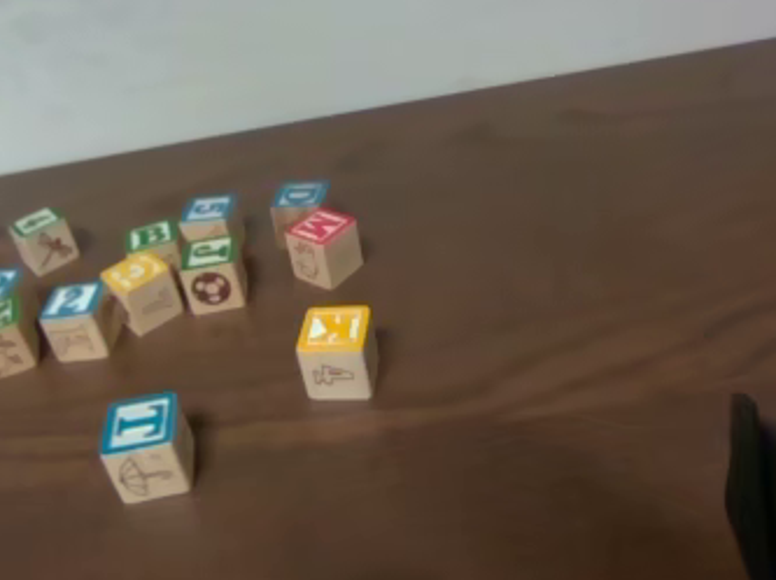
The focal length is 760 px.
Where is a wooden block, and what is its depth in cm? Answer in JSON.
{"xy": [140, 280], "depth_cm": 40.4}
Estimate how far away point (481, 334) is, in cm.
36.7
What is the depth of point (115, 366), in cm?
39.6
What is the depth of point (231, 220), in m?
0.45
